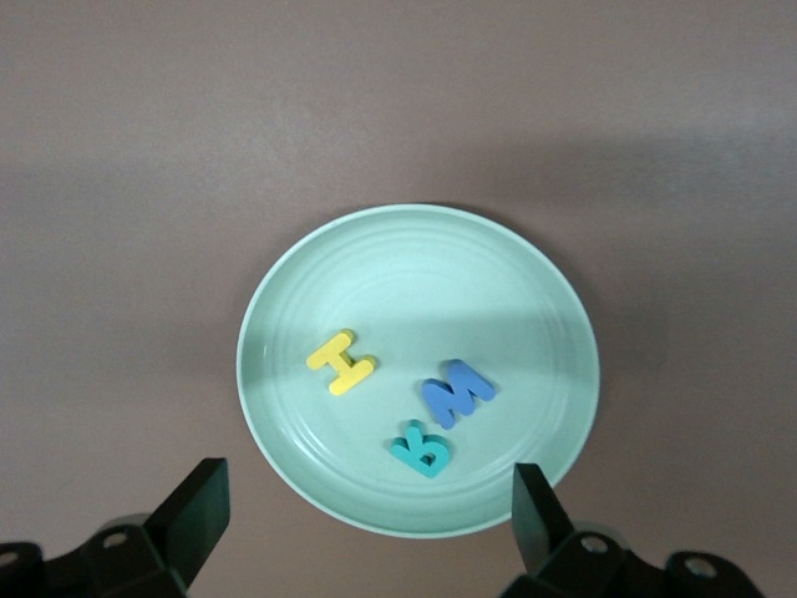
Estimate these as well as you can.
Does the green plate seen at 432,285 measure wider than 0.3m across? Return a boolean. False
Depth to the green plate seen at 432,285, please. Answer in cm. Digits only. 27.1
